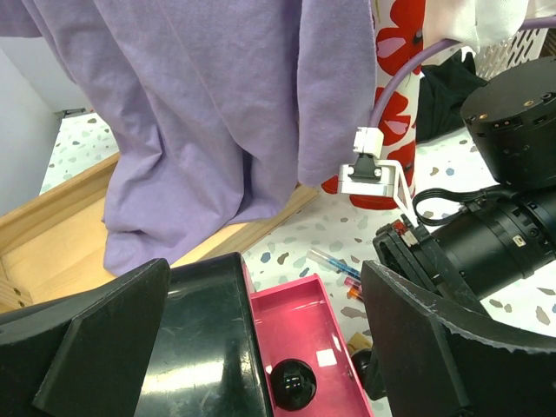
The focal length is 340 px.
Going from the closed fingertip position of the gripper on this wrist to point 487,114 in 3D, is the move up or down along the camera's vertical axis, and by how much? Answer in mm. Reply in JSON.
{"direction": "up", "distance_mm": 79}

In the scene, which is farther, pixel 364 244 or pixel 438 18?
pixel 364 244

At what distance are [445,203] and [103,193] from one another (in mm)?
489

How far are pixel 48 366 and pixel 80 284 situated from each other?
41.7cm

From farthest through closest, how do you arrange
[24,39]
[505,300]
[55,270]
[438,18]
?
[24,39], [55,270], [505,300], [438,18]

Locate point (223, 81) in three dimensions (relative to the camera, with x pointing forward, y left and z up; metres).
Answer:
(0.262, 0.046, 0.101)

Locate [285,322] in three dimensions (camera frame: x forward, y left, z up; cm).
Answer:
(30.8, -0.2, -10.1)

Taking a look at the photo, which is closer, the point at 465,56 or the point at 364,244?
the point at 364,244

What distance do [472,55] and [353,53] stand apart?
525 millimetres

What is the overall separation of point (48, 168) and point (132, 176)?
0.842 ft

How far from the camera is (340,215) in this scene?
463mm

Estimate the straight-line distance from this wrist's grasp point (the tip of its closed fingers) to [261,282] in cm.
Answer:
27.6

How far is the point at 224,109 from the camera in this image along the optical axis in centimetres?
28.5

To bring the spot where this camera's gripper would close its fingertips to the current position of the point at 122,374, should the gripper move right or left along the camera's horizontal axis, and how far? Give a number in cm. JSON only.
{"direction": "left", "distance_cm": 4.1}

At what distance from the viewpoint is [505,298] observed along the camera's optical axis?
38.0cm

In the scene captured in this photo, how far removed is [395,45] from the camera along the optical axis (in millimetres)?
224

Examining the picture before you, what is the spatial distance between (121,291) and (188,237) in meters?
0.335

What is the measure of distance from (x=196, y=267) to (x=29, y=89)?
1.947 feet

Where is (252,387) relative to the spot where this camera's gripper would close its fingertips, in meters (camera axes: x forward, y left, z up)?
(0.035, 0.009, -0.072)

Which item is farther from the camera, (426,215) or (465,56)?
(465,56)

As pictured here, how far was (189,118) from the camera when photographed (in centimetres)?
33.1

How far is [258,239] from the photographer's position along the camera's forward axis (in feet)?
1.459

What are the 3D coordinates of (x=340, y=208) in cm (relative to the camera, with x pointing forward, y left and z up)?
(46.9, -7.8, 0.3)

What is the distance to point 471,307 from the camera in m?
0.192

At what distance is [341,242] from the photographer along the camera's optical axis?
1.440 feet

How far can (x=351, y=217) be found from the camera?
45.9 cm

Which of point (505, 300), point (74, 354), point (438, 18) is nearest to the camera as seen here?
point (74, 354)
